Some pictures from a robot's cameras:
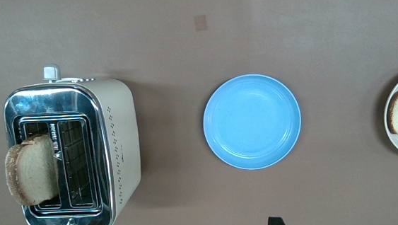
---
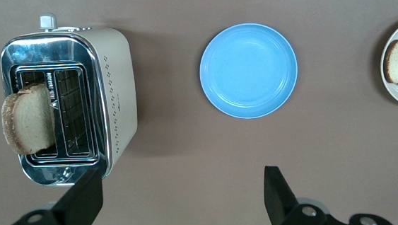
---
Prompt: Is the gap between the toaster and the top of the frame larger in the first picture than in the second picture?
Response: yes

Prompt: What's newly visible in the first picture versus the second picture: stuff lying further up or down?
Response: up

